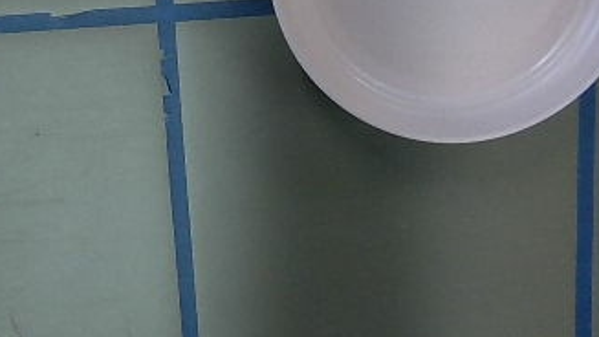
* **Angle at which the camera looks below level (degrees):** 73 degrees
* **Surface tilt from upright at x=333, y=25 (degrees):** 68 degrees
